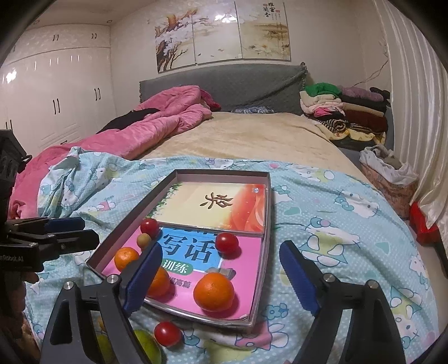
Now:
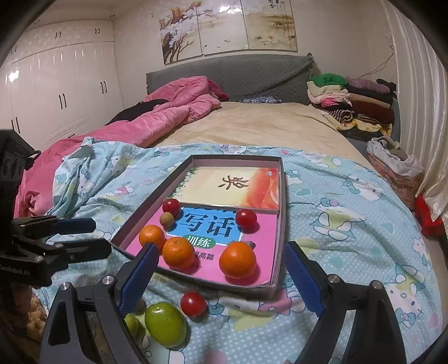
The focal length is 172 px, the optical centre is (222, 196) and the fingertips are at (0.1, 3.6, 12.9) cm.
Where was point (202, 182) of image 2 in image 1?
[184, 200]
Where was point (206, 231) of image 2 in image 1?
[184, 255]
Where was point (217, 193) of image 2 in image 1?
[199, 212]
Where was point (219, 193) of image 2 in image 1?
[201, 213]
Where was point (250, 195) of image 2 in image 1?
[233, 215]
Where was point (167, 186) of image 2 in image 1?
[148, 203]
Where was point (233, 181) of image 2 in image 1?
[216, 199]
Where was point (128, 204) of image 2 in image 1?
[108, 222]
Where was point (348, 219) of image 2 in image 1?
[340, 241]
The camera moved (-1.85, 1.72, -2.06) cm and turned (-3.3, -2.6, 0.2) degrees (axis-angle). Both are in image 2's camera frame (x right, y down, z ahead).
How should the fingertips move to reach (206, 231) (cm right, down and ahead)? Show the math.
Match in image 1: (184, 255)
Lens distortion: too large to triangulate
Depth: about 25.1 cm
Right of the camera: about -2.4 cm
Down from the camera: about 5.3 cm
From the fingertips = (right, down, depth) - fingertips = (-2.4, 5.3, 25.1) - (0.1, 3.6, 12.9) = (-2.5, 1.7, 12.2) cm
Would closing now pinch that exact spot? no
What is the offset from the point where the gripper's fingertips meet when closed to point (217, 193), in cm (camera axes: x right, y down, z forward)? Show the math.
Match in image 1: (199, 212)
Lens distortion: too large to triangulate
Depth: about 31.2 cm
Right of the camera = (x - centre x) * depth / focal length = (217 - 222) * 31.2 / 172 = -0.9 cm
Down from the camera = (y - centre y) * depth / focal length = (193 - 196) * 31.2 / 172 = -0.5 cm
From the fingertips = (right, down, depth) - fingertips = (-0.9, -0.5, 31.2) - (0.1, 3.6, 12.9) = (-1.0, -4.1, 18.3) cm
Would closing now pinch that exact spot? no
